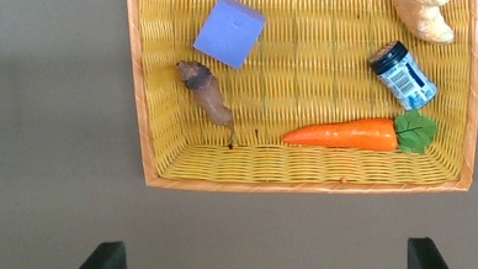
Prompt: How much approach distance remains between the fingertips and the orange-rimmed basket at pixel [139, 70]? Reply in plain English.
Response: In the gripper's forward direction, the gap from the tips to the orange-rimmed basket at pixel [139, 70] measures 38.1 cm.

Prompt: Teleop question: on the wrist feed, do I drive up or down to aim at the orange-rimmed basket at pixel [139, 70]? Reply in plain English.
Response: To face the orange-rimmed basket at pixel [139, 70] head-on, the arm should shift in its camera frame up.

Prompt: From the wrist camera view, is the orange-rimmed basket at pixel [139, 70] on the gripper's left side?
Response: yes

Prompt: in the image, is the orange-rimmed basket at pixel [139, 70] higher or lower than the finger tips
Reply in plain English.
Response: In the image, the orange-rimmed basket at pixel [139, 70] appears higher than the finger tips.

